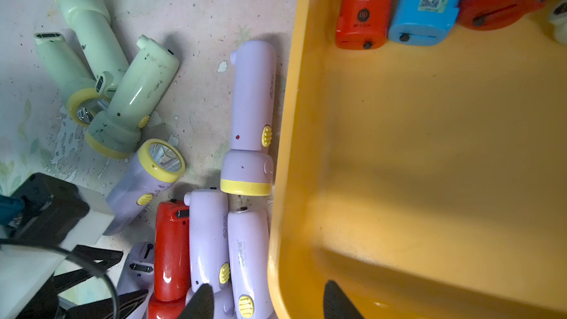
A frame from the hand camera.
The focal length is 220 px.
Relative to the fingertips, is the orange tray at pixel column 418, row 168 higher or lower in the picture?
higher
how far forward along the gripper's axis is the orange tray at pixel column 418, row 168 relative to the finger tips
90 millimetres
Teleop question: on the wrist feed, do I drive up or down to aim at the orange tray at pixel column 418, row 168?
up
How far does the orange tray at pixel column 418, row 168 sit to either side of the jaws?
120 millimetres to the right
